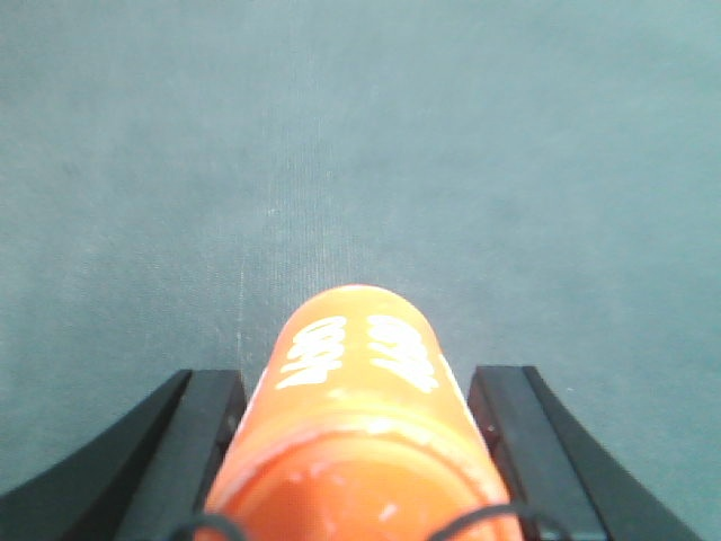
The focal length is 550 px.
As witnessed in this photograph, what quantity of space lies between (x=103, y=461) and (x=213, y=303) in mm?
247

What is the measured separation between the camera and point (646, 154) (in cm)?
40.9

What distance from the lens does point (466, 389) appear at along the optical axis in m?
0.299

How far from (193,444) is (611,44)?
497 millimetres

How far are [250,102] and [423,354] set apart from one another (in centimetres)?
33.2

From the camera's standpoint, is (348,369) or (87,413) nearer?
(348,369)

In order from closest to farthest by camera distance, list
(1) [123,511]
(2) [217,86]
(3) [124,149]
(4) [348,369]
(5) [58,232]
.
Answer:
1. (1) [123,511]
2. (4) [348,369]
3. (5) [58,232]
4. (3) [124,149]
5. (2) [217,86]

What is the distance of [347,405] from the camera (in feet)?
0.288

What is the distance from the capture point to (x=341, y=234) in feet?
1.166

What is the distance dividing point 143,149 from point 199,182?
5.1cm

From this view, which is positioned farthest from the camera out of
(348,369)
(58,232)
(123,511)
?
(58,232)

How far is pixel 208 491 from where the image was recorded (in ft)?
0.276

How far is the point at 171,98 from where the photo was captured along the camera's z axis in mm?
413

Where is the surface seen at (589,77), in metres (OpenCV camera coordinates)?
(0.195, -0.135, 0.449)

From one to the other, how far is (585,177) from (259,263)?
0.235 m

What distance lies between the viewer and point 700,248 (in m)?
0.368

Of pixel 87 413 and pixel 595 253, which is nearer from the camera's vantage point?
pixel 87 413

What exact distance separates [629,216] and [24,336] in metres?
0.380

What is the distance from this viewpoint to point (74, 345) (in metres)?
0.305

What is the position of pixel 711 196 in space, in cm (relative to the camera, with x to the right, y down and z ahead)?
(25.6, -3.4, 39.3)

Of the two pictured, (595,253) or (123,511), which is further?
(595,253)

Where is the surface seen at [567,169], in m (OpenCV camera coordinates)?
(0.157, -0.054, 0.397)

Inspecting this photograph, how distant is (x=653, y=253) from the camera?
1.195 feet
